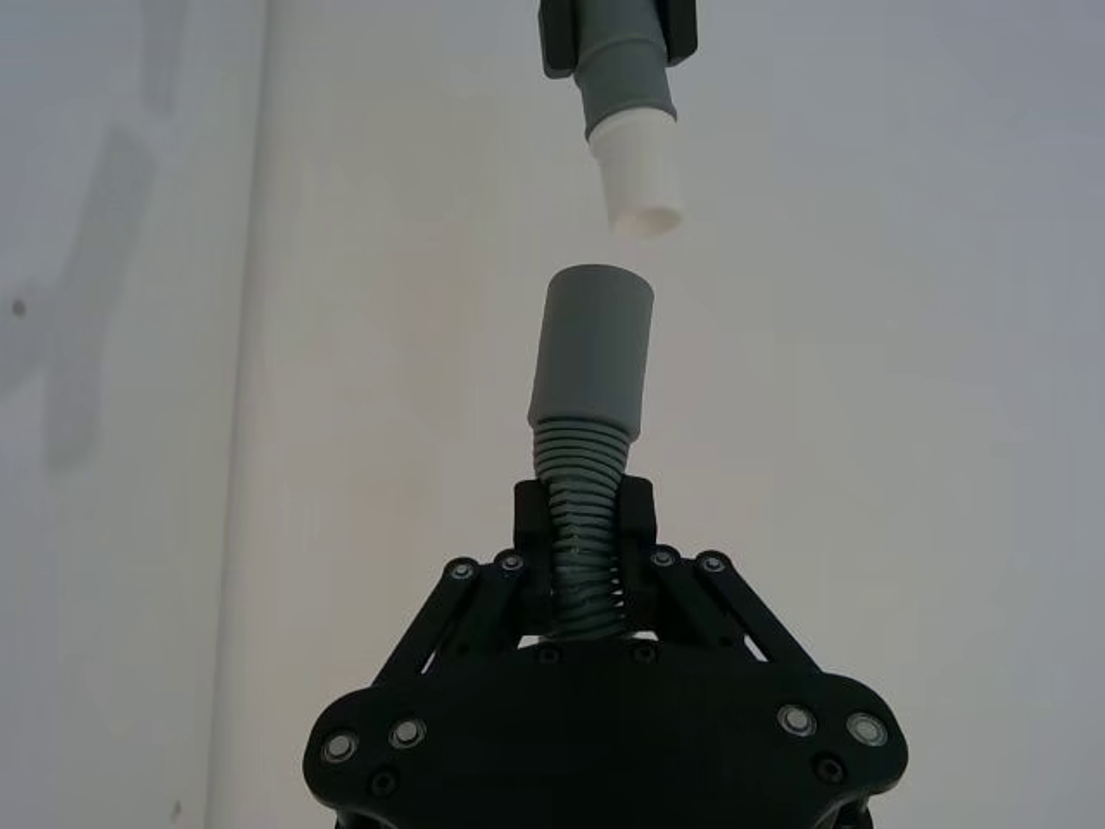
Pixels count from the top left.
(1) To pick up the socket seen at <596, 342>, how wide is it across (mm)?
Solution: 26mm
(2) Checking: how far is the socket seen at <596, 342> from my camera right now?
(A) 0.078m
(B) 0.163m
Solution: B
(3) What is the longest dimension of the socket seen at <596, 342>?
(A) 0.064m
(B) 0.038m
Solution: B
